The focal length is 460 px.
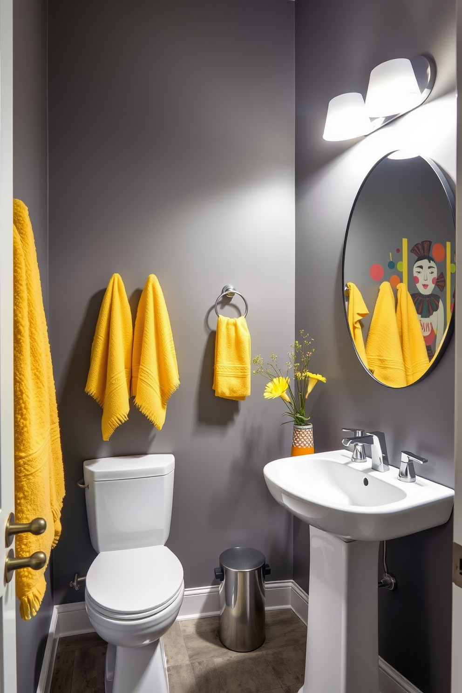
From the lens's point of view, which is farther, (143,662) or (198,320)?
(198,320)

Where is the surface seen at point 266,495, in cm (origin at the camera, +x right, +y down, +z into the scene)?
(17, 73, 226)

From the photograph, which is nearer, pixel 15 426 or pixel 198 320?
pixel 15 426

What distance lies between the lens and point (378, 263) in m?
1.67

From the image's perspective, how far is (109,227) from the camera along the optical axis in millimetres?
2066

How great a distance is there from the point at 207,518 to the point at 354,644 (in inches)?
36.4

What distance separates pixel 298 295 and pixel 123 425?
1.04 metres

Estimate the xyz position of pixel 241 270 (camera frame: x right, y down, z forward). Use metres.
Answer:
(0.05, -0.37, 2.22)

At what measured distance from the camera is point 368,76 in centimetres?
172

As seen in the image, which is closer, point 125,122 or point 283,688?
point 283,688

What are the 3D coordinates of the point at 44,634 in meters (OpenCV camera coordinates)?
(-0.70, 1.08, 1.73)

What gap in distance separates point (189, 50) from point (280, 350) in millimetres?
1473

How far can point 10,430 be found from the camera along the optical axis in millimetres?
793

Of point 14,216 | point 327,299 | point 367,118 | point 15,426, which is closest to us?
point 15,426

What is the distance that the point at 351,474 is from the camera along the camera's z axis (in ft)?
5.30

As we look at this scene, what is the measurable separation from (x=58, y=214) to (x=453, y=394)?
1707mm

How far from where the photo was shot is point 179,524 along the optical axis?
2.15 m

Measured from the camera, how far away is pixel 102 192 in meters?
2.06

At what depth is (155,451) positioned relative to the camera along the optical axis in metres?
2.11

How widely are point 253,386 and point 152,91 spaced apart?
4.75 ft

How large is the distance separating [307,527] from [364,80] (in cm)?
191

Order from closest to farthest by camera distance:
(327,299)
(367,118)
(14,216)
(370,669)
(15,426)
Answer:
1. (15,426)
2. (14,216)
3. (370,669)
4. (367,118)
5. (327,299)

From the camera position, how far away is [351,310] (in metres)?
1.83
